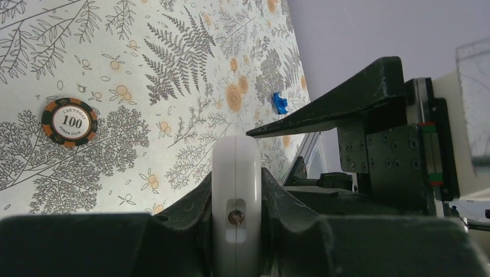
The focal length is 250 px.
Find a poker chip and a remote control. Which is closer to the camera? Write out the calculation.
Poker chip: at (70, 121), depth ≈ 19.9 cm
Remote control: at (236, 162), depth ≈ 8.3 cm
Depths: 8.3 < 19.9
Answer: remote control
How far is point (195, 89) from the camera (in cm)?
33.0
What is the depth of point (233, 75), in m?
0.408
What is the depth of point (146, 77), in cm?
26.6
